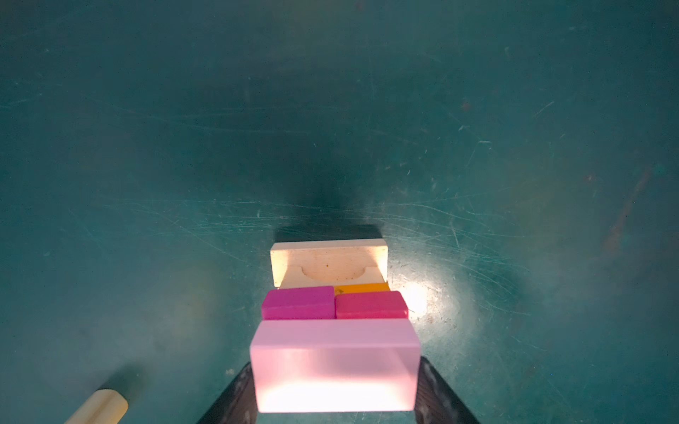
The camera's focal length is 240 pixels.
The pink block at (326,365) sits 0.4 inches from the gripper's fingertips.
Measured against the claw, the tan cylinder lies left.
Per the wrist feed, pointing the jaws at the tan cylinder needs a move down.
The scene depth at the tan cylinder is 7.4 inches.
